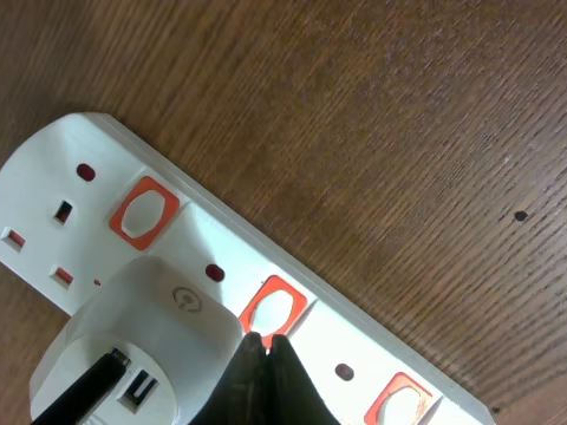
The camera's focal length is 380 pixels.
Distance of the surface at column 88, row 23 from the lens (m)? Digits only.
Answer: 0.141
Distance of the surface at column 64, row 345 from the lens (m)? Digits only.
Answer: 0.102
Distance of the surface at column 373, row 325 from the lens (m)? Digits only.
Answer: 0.141
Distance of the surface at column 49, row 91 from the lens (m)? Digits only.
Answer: 0.150
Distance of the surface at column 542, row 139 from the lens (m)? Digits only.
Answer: 0.128
